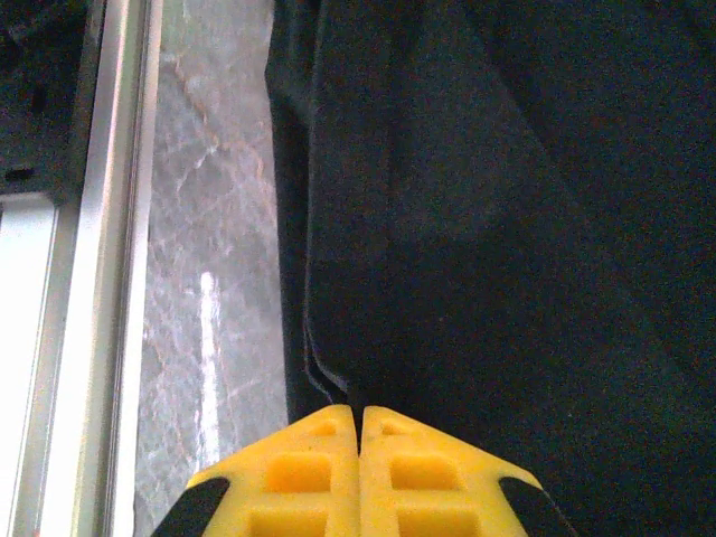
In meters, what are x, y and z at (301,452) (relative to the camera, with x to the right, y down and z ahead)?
(-0.010, 0.030, 0.071)

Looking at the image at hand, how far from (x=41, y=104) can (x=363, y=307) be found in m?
0.154

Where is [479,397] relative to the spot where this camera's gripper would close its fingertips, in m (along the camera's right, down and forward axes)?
(0.035, 0.005, 0.038)

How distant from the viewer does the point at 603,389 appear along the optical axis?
12.9 cm

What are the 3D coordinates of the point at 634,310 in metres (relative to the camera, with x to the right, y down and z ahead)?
(0.086, 0.014, 0.138)

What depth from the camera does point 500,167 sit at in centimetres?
15.5

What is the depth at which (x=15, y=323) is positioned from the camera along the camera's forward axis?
148 millimetres

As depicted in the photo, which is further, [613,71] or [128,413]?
[613,71]

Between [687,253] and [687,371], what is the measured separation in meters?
0.040

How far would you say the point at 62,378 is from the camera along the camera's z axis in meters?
0.140

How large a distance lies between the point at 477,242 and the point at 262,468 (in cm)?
10.4

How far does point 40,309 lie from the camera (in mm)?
150

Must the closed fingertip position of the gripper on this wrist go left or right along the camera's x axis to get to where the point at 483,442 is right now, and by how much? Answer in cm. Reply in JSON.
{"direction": "right", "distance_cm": 3.5}

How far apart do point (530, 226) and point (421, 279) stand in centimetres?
4.2

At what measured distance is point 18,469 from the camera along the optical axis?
13.3 cm

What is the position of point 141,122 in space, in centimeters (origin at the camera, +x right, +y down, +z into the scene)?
(-9.3, -6.0, 18.2)

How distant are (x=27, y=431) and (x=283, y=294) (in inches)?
3.54

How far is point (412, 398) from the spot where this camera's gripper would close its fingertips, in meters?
0.038

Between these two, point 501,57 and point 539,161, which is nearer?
point 539,161

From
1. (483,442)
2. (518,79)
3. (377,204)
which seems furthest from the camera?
(518,79)

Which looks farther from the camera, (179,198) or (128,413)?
(179,198)

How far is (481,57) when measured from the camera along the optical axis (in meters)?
0.172

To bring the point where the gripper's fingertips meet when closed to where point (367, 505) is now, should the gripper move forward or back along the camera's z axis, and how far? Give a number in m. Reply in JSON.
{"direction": "back", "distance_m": 0.036}

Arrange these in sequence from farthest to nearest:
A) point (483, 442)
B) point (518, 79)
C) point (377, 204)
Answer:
point (518, 79)
point (377, 204)
point (483, 442)

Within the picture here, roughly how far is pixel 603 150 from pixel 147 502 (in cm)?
19.5

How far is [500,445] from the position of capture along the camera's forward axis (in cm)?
12.7

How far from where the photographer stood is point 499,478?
0.063m
